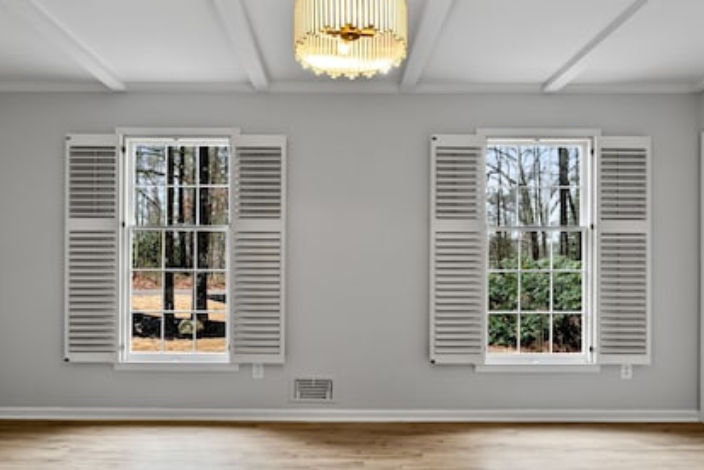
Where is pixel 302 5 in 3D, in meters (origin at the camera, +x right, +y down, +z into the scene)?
(-0.21, -0.99, 3.16)

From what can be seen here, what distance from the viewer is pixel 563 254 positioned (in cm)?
567

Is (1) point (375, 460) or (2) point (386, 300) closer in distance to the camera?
(1) point (375, 460)

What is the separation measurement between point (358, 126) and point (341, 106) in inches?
8.3

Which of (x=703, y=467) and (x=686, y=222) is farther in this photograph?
(x=686, y=222)

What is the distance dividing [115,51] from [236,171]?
125cm

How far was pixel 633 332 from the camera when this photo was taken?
545 cm

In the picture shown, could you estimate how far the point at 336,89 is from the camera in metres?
5.66

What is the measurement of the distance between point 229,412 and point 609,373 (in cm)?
303

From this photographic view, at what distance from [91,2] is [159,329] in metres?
2.68

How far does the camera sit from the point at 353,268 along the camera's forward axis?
564 centimetres

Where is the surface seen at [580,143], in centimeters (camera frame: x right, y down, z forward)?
(185, -74, 569)

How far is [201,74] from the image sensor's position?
5.42 m

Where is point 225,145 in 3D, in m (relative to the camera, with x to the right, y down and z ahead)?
(-1.01, -0.71, 5.85)

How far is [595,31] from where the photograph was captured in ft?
14.3

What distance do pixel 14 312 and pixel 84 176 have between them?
1204 mm

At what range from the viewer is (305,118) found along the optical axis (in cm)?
574

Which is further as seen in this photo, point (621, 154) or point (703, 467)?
point (621, 154)

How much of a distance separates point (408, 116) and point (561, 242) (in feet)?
5.25

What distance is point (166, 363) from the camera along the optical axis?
5.67 metres

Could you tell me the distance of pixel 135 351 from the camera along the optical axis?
5799 mm
